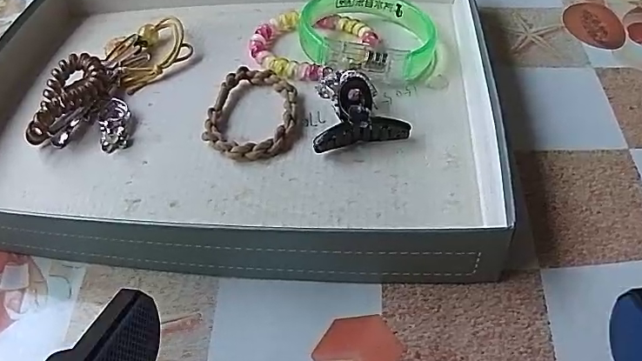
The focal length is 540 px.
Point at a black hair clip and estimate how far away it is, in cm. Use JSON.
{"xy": [355, 100], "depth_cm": 24.9}
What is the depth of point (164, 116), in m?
0.264
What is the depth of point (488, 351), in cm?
18.3
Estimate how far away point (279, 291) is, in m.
0.200
